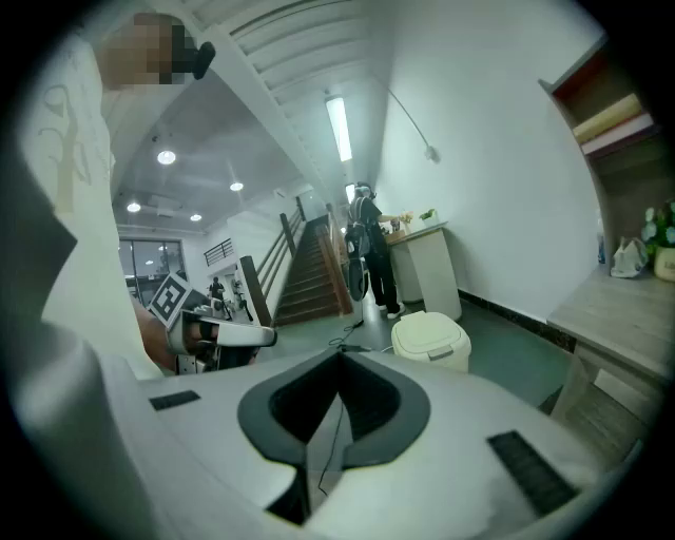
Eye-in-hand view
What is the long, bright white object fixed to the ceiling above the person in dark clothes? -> It is a tube-style ceiling light.
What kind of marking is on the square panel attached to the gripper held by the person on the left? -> It has a black-and-white square marker pattern, like a fiducial tag.
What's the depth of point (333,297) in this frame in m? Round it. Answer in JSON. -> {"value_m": 2.6}
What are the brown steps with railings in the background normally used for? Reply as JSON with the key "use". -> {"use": "walking up and down between floors"}
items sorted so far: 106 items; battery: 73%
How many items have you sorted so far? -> I have sorted 106 items so far.
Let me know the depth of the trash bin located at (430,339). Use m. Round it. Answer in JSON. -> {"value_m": 0.4}
